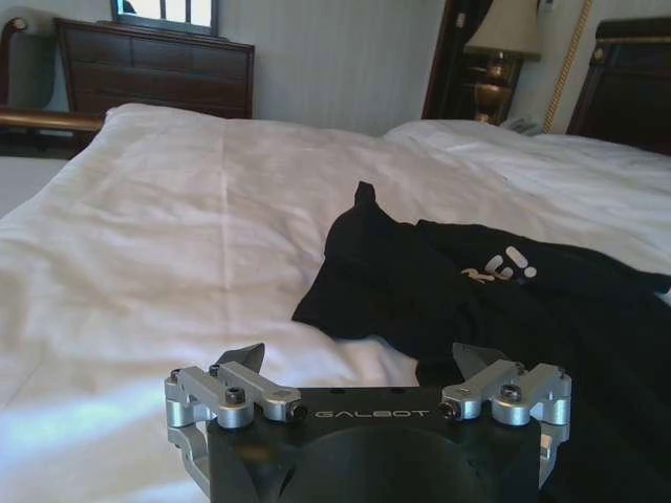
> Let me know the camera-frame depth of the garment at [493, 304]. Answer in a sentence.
The distance from the camera to the garment at [493, 304] is 47.6 centimeters.
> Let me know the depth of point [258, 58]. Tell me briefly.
The distance from the camera to point [258, 58] is 321.9 centimeters.
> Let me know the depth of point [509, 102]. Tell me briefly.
The distance from the camera to point [509, 102] is 266.3 centimeters.
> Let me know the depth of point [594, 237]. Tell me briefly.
The distance from the camera to point [594, 237] is 79.1 centimeters.
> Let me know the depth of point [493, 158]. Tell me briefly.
The distance from the camera to point [493, 158] is 122.0 centimeters.
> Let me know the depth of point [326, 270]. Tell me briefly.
The distance from the camera to point [326, 270] is 52.4 centimeters.
